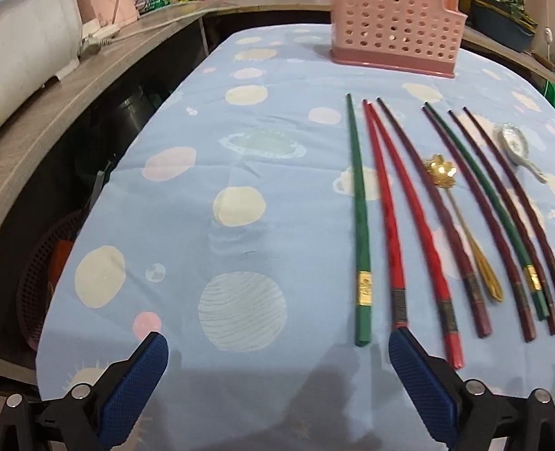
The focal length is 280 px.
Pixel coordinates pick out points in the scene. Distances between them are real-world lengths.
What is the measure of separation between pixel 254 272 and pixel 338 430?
9.6cm

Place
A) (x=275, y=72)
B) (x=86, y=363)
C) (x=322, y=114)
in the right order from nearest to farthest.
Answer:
(x=86, y=363), (x=322, y=114), (x=275, y=72)

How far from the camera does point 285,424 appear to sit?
0.345ft

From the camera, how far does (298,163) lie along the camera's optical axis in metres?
0.20

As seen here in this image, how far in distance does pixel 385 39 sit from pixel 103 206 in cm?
36.8

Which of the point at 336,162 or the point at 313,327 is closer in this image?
the point at 313,327

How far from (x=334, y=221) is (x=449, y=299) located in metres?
0.08

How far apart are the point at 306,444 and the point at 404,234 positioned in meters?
0.13

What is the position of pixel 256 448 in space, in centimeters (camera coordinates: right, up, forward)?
(-1.0, -10.4, 9.8)

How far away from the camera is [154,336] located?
9.7cm

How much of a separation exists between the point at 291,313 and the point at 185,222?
9.2 centimetres

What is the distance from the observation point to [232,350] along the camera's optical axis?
0.422 ft

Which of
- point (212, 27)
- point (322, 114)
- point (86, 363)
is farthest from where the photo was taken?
point (212, 27)

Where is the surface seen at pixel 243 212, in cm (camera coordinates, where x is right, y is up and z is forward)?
(-2.2, 0.8, 17.9)

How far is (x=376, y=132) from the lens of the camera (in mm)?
220

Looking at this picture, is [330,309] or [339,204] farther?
[339,204]

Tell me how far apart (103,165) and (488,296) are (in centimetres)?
58.5

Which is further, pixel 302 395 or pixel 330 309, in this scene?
pixel 330 309

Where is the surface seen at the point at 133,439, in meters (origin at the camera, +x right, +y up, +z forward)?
(-0.077, -0.111, 0.099)

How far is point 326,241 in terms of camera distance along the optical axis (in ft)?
0.53

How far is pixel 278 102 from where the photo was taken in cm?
25.8

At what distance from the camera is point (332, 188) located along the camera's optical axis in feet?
0.61

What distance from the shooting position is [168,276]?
156 millimetres
